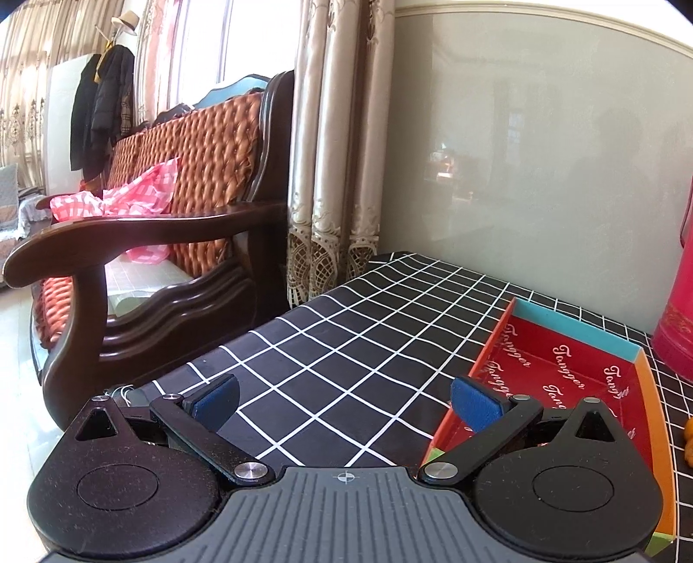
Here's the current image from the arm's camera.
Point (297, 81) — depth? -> About 520 millimetres.
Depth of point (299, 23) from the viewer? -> About 490 millimetres.
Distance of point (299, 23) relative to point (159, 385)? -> About 704 millimetres.
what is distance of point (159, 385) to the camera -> About 231 millimetres.
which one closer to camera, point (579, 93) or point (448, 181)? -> Point (579, 93).
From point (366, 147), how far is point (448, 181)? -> About 164 millimetres.
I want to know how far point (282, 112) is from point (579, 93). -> About 586 millimetres.
